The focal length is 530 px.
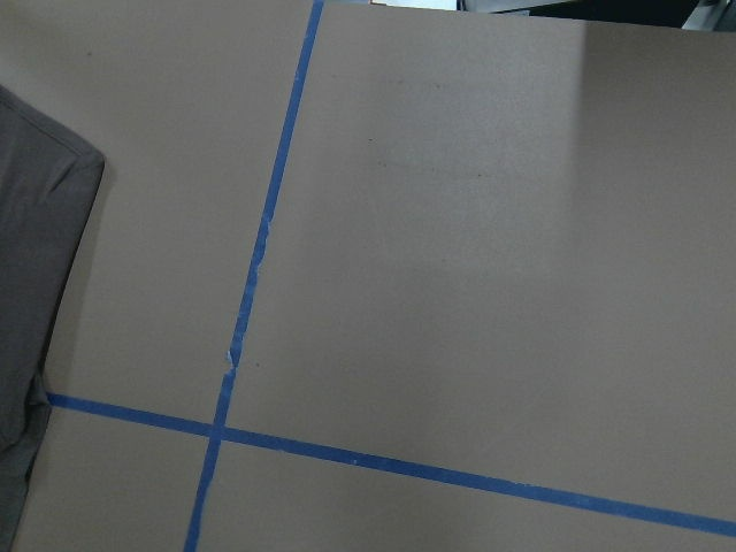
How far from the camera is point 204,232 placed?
46.5 cm

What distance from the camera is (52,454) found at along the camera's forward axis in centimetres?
43.2

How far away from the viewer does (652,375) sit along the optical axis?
1.316 feet

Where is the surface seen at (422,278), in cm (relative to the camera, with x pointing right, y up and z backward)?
(4.4, -0.4, -43.5)

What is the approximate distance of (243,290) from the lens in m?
0.45

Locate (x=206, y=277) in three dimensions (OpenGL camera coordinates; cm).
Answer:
(-13.9, -0.3, -45.5)

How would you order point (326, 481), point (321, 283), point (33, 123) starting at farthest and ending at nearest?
point (33, 123), point (321, 283), point (326, 481)

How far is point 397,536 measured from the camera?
39.3 cm

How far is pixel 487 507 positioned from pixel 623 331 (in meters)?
0.17

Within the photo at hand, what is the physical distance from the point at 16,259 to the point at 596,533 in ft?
1.74

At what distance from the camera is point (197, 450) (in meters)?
0.42

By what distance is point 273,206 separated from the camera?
1.520 ft

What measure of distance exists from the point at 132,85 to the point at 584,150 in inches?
16.47

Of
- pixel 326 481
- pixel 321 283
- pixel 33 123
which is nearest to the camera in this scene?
pixel 326 481

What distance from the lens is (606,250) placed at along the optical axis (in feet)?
1.40

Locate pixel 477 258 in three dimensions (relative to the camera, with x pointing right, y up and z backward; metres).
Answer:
(0.089, 0.013, -0.435)

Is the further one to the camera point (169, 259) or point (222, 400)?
point (169, 259)

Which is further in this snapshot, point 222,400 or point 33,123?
point 33,123

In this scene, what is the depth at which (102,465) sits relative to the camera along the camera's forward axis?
16.75 inches

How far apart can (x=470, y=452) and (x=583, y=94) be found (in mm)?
314

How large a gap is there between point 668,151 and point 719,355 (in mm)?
169

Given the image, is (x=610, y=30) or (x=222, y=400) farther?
(x=610, y=30)

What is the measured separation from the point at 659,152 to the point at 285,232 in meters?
0.32
